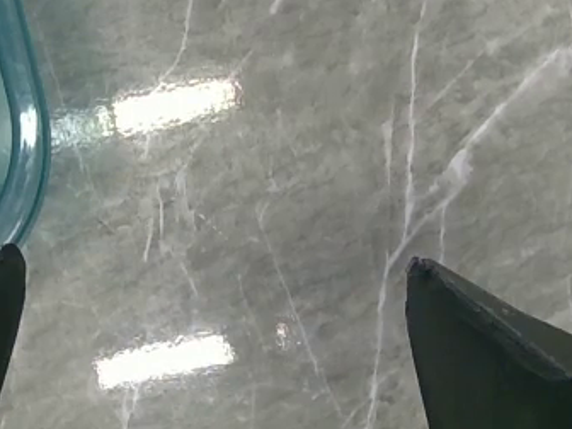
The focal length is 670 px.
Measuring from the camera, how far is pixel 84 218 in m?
0.36

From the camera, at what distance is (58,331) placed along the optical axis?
0.36 metres

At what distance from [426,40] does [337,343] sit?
17.2 centimetres

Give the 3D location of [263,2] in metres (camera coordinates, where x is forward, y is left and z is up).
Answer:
(0.353, 0.013, 0.114)

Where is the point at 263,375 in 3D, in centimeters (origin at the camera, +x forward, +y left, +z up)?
(37.3, 1.3, -8.9)

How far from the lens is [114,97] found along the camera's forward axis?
1.156ft

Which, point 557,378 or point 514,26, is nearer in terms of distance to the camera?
point 557,378

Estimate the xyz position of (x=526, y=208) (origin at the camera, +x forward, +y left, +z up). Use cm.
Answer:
(37.4, -13.1, 0.4)

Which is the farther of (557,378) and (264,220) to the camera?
(264,220)

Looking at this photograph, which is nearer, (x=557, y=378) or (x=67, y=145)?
(x=557, y=378)

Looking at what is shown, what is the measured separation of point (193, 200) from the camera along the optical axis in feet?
1.18

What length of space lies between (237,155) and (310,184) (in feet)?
0.14

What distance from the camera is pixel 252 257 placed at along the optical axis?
1.200ft

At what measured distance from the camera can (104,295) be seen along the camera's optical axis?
0.36 meters

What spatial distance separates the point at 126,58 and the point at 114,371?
172 mm

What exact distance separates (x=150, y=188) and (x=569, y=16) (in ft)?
0.80

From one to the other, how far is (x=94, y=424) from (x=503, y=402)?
1.035ft

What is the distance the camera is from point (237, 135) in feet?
1.18

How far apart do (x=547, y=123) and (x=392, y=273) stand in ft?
0.38

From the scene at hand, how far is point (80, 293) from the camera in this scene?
0.36m

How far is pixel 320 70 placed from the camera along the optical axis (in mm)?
359
